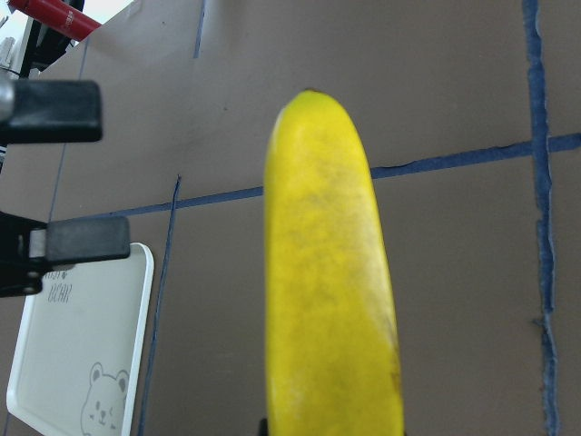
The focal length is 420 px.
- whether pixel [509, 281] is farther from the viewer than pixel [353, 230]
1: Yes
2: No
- 1
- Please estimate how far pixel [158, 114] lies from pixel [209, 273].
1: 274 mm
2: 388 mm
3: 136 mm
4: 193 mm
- 1
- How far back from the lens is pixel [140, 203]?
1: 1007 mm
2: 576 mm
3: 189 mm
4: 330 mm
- 2
